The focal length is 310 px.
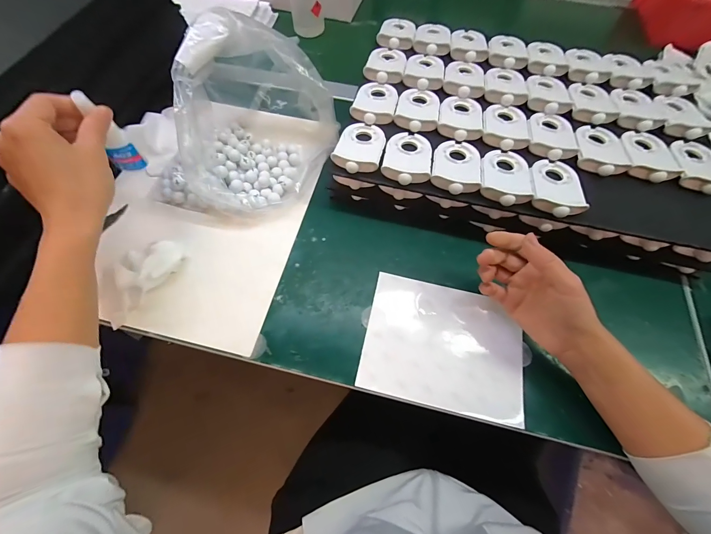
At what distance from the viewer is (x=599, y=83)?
48.5 centimetres

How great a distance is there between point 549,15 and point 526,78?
106.9 centimetres

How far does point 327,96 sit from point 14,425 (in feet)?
1.503

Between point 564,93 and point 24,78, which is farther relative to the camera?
point 564,93

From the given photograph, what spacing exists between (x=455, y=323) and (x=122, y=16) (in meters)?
0.585

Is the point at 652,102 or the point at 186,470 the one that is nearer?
the point at 652,102

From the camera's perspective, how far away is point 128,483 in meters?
1.039

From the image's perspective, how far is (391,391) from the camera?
32.2 cm

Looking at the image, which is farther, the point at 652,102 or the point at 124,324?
the point at 652,102

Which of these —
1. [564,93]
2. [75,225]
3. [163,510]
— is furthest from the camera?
[163,510]

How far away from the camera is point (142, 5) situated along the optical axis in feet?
1.425

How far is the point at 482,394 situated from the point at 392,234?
0.217m

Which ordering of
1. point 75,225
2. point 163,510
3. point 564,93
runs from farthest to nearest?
point 163,510 → point 564,93 → point 75,225

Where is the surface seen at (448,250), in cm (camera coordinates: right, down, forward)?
(12.1, -2.2, 40.5)

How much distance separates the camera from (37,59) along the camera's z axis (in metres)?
0.330

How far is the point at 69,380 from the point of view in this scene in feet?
0.805

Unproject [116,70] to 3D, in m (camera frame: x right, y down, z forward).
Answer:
(-0.318, -0.262, 0.410)

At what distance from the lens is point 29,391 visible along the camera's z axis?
23.3 cm

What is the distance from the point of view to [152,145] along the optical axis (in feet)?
1.531

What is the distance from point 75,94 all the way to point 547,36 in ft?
5.069

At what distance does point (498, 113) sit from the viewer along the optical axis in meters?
0.433

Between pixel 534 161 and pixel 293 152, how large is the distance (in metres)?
0.333

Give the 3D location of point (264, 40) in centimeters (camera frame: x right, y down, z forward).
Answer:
(-11.3, -28.0, 38.1)
